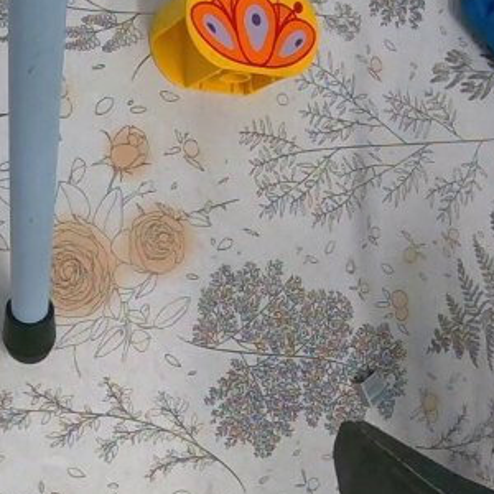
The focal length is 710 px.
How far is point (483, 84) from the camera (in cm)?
38.7
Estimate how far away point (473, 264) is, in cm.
39.0
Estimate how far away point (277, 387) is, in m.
0.33
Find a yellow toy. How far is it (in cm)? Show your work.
Pixel: (233, 38)
Endpoints: (155, 18), (317, 40)
Size in pixels = √((317 − 155)² + (40 − 18)²) = 163 px
Physical size ≈ 6.7 cm
Depth = focal length × physical size ÷ size in pixels = 710 × 6.7 ÷ 163 = 29.2 cm
